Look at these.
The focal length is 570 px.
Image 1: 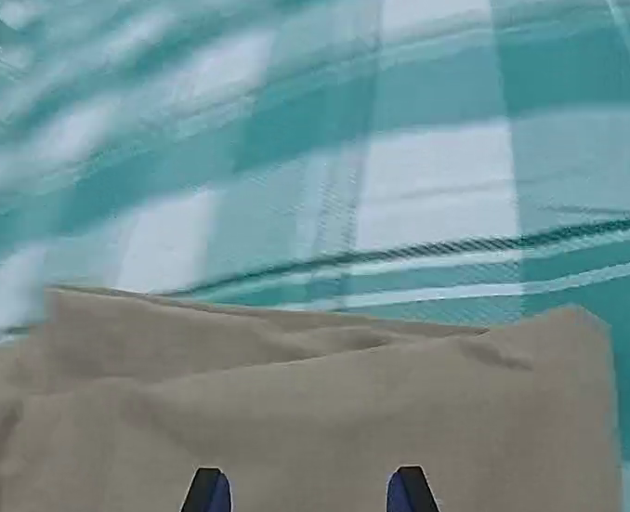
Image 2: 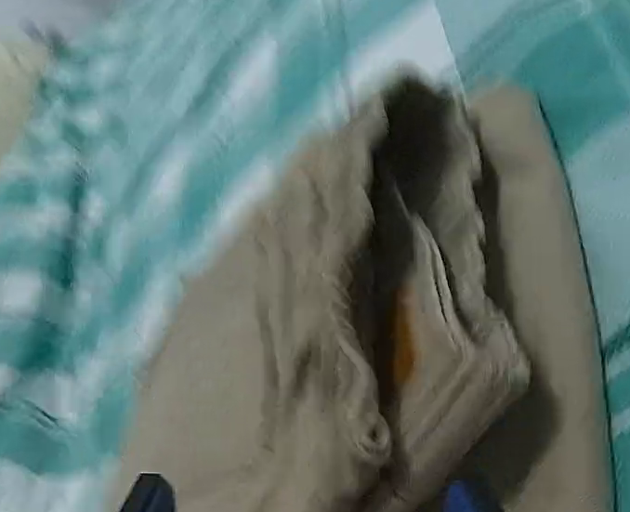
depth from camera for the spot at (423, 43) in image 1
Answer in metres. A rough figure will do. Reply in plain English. The camera is 0.33 m from the spot at (423, 43) in image 1.
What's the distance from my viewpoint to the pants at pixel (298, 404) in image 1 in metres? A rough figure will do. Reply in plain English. Maybe 0.21 m.
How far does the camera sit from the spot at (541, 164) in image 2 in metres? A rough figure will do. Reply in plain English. Maybe 0.18 m.
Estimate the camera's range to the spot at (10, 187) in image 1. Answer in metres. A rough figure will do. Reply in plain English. Somewhere near 0.51 m.
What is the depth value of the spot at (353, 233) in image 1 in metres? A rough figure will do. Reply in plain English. The camera is 0.26 m from the spot at (353, 233) in image 1.
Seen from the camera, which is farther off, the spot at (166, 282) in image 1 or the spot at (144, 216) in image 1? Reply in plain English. the spot at (144, 216) in image 1
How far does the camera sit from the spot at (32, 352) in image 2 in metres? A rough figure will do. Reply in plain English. It's about 0.79 m away.
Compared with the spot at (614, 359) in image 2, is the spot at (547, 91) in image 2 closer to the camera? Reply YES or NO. NO
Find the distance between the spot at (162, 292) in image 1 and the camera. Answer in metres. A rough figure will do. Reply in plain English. Maybe 0.31 m.
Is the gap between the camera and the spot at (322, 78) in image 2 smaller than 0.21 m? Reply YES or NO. NO
